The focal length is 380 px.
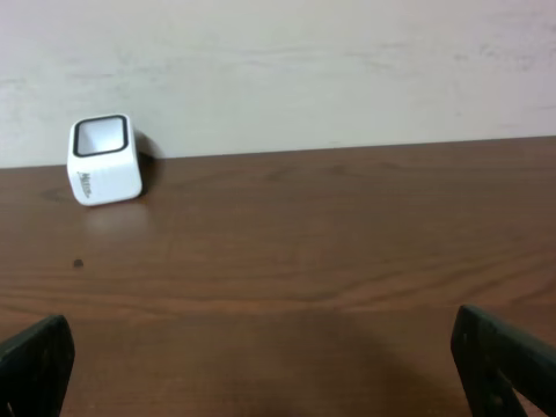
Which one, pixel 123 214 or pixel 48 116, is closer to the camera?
pixel 123 214

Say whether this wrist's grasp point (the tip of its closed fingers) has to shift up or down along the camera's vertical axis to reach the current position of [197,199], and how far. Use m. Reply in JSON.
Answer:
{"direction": "up", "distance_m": 0.046}

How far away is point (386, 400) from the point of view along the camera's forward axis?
0.809 ft

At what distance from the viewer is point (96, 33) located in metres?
0.496

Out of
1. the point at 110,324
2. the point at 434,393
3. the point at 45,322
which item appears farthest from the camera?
the point at 110,324

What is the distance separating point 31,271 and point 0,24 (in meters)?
0.359

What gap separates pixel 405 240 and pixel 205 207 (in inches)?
9.25

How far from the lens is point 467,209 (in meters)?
0.434

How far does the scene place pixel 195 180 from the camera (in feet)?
1.734

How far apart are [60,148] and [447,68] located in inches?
23.50

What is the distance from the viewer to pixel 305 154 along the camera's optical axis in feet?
1.907

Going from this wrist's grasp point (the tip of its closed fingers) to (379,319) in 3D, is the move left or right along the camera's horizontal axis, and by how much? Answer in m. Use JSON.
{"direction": "right", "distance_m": 0.086}

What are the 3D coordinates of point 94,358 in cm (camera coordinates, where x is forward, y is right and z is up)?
(28.2, -14.3, -11.6)

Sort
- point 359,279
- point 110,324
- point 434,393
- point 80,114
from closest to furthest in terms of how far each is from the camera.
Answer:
1. point 434,393
2. point 110,324
3. point 359,279
4. point 80,114

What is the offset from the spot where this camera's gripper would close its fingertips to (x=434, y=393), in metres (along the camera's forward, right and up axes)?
(0.155, 0.108, -0.086)

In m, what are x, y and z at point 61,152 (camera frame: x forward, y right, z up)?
(0.588, -0.352, 0.091)

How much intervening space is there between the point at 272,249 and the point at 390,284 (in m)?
0.119

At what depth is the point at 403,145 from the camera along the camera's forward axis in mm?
591

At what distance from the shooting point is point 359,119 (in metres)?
0.570

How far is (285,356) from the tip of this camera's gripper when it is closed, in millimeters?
197

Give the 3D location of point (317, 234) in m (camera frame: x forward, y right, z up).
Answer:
(0.405, 0.042, -0.028)

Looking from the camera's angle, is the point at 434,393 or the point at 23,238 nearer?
the point at 434,393

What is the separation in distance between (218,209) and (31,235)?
0.738 ft

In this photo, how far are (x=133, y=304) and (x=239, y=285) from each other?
3.77 inches

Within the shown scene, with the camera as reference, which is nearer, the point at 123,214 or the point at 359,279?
the point at 359,279

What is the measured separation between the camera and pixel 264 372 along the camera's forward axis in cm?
26.7

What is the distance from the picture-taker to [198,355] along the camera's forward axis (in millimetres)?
281
